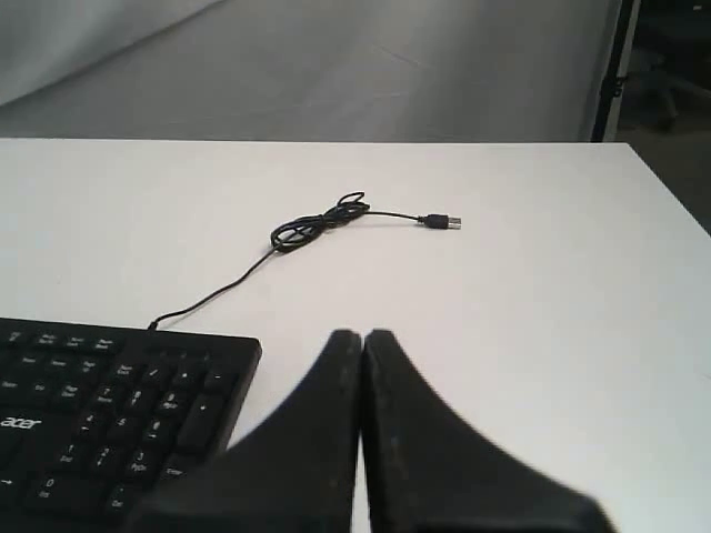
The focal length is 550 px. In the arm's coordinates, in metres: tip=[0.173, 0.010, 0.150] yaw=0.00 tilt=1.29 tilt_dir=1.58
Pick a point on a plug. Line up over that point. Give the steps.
Plug: at (440, 222)
Where the gripper would land: below the image
Error right in the image ≈ 0.075 m
Error up in the image ≈ 0.321 m
Image right, in the arm's axes = (cos(yaw), sin(yaw)) = (cos(0.00), sin(0.00)) = (1.000, 0.000)
Image up, in the arm's axes = (-sin(yaw), cos(yaw)) = (0.000, 1.000)
Move = error right · image right + error up · image up = 0.075 · (1.000, 0.000) + 0.321 · (0.000, 1.000) = (0.075, 0.321) m
Target = tip + move = (0.173, 0.010) + (0.075, 0.321) = (0.248, 0.331) m
Distance to move = √(0.075² + 0.321²) = 0.330 m
Already lined up (within 0.02 m)? 0.330 ≥ 0.02, so no
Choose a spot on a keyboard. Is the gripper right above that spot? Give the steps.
Keyboard: at (111, 411)
Where the gripper would land: below the image
Error right in the image ≈ -0.131 m
Error up in the image ≈ 0.108 m
Image right, in the arm's axes = (cos(yaw), sin(yaw)) = (cos(0.00), sin(0.00)) = (1.000, 0.000)
Image up, in the arm's axes = (-sin(yaw), cos(yaw)) = (0.000, 1.000)
Move = error right · image right + error up · image up = -0.131 · (1.000, 0.000) + 0.108 · (0.000, 1.000) = (-0.131, 0.108) m
Target = tip + move = (0.173, 0.010) + (-0.131, 0.108) = (0.042, 0.118) m
Distance to move = √((-0.131)² + 0.108²) = 0.170 m
Lined up (within 0.02 m)? 0.170 ≥ 0.02, so no
